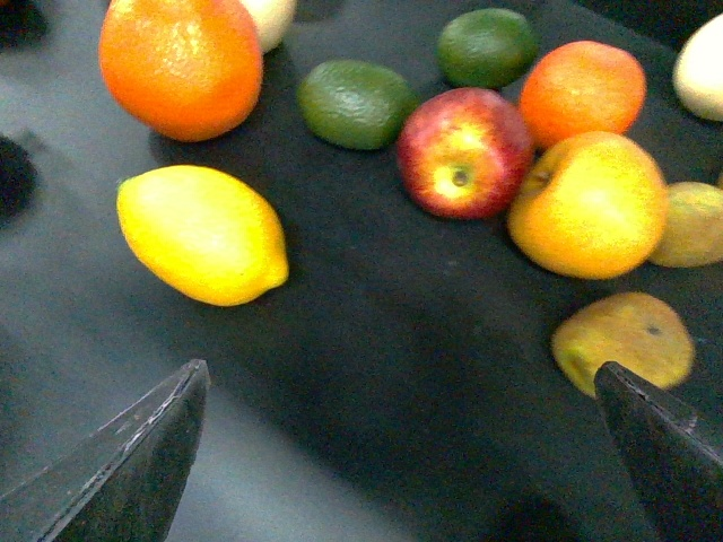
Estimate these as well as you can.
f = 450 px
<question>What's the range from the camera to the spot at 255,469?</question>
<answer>20.5cm.</answer>
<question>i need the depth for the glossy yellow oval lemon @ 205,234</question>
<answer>20.4cm.</answer>
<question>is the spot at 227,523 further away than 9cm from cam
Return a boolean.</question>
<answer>True</answer>
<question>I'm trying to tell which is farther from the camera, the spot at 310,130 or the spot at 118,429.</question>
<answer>The spot at 310,130.</answer>
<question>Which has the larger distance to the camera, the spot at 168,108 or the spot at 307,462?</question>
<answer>The spot at 168,108.</answer>
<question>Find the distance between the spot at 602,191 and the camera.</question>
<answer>22.8cm.</answer>
